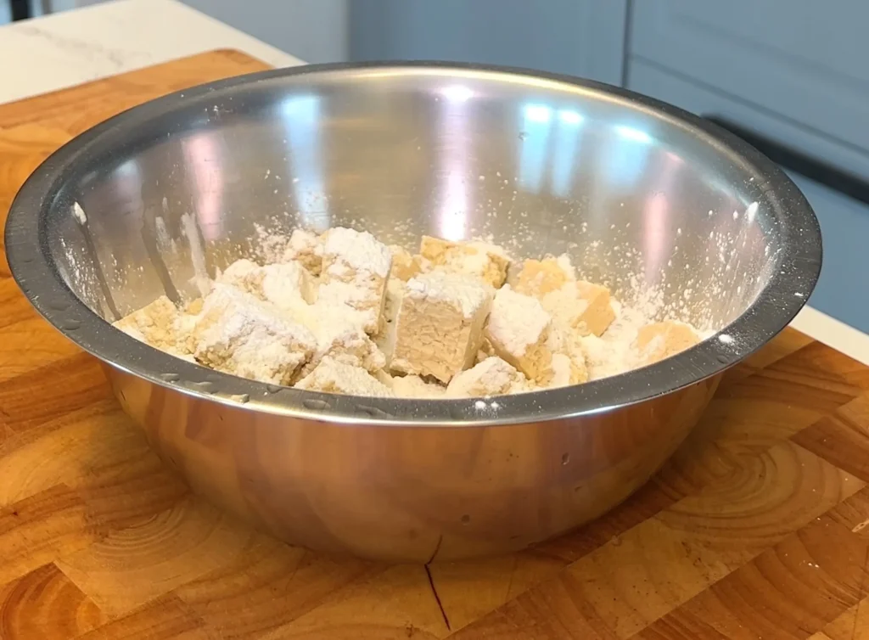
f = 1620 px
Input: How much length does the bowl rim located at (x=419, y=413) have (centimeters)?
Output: approx. 24.5 cm
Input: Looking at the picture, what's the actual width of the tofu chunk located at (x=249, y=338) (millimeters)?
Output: approx. 27 mm
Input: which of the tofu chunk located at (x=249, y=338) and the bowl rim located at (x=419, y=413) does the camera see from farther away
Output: the tofu chunk
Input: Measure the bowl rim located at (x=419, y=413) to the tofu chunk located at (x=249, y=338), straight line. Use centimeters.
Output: approx. 11.4 cm
